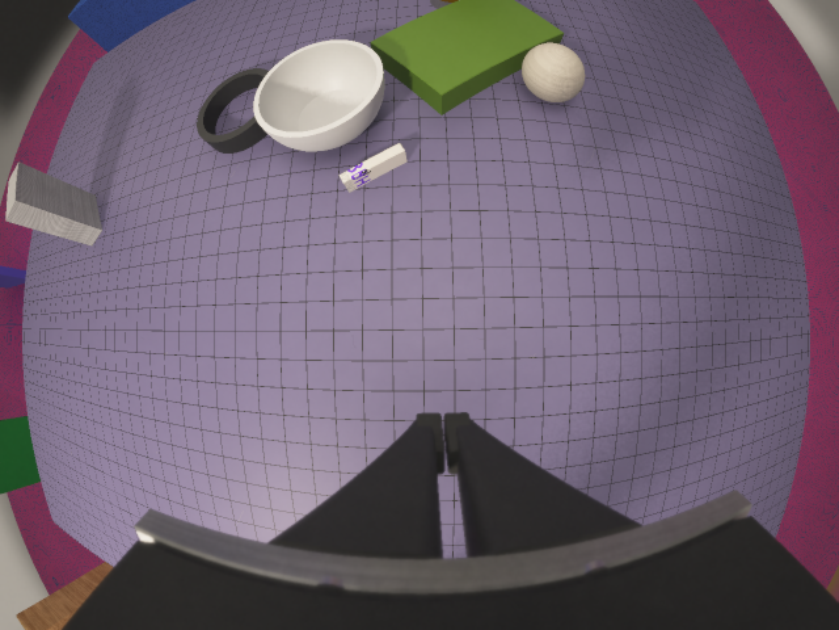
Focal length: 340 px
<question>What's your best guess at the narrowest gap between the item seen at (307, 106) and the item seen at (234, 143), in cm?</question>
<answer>about 0.9 centimeters</answer>
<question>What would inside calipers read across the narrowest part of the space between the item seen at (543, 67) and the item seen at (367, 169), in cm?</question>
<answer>about 12.6 centimeters</answer>
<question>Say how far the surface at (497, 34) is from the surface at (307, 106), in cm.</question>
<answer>about 18.9 centimeters</answer>
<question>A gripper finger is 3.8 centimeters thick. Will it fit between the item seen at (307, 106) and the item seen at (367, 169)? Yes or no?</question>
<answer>no</answer>
